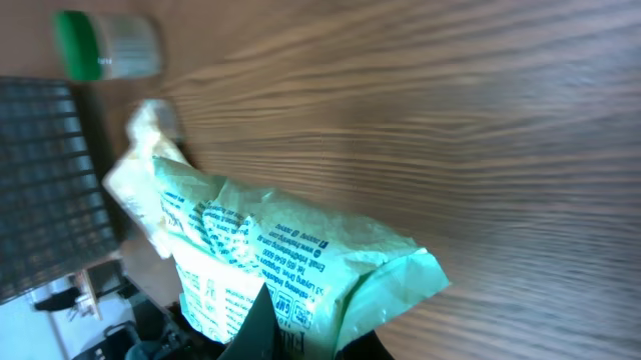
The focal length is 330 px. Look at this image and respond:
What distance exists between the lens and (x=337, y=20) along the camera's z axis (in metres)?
0.19

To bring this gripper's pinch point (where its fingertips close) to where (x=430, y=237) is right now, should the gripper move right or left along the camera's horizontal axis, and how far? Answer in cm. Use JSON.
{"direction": "right", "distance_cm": 6.3}

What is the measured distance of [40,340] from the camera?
344.0 cm

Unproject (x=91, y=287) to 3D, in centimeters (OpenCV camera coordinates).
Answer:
(-234.8, 113.2, 334.3)

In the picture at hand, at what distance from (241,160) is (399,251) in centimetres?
24.9

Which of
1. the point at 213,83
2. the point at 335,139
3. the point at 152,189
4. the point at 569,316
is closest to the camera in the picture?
the point at 569,316

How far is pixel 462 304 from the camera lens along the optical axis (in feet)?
0.58

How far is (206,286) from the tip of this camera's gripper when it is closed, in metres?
0.04

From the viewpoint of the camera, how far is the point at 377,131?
18.9 centimetres

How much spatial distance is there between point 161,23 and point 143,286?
64.2 centimetres

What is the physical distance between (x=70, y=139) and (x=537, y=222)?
0.71 m

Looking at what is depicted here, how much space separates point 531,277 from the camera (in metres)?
0.15

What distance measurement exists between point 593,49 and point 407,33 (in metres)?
0.08

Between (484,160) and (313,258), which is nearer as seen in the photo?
(313,258)

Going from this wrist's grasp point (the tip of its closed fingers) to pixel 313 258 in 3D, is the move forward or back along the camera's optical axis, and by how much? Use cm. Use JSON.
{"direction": "back", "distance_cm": 2.1}

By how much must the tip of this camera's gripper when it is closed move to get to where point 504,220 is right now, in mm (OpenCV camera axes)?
(88, -15, 56)

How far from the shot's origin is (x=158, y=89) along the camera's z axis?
1.308 feet

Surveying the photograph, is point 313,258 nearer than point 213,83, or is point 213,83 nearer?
point 313,258

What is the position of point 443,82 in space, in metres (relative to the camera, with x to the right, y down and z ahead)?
(0.060, -0.046, 0.155)

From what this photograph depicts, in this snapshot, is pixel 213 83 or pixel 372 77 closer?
pixel 372 77

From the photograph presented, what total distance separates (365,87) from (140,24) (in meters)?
0.28

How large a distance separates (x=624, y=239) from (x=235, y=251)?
143 mm

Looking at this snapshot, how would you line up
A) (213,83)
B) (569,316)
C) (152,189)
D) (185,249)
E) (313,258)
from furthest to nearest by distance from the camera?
(152,189), (213,83), (569,316), (185,249), (313,258)

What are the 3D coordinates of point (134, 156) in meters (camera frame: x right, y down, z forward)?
(-0.247, -0.030, 0.436)

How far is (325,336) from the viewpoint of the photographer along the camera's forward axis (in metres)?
0.06

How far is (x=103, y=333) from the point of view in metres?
3.76

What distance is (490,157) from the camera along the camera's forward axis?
148mm
